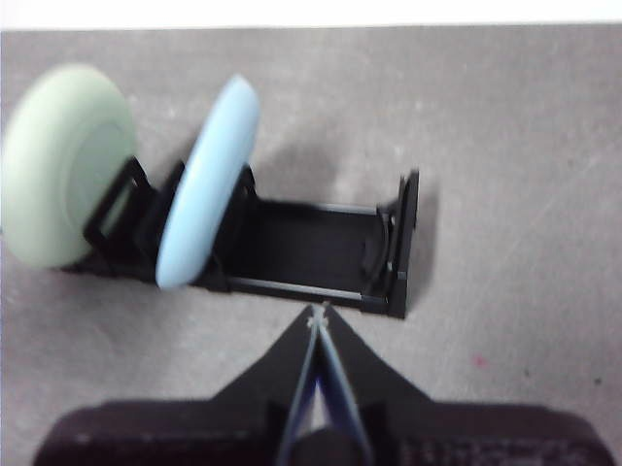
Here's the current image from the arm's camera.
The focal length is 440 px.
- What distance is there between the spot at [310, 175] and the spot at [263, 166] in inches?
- 2.5 inches
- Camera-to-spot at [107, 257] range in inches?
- 17.8 inches
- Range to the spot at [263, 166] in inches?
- 21.5 inches
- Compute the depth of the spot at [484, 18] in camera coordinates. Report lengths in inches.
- 26.0 inches
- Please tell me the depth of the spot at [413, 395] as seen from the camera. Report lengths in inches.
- 3.2 inches
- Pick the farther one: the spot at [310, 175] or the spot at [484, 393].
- the spot at [310, 175]
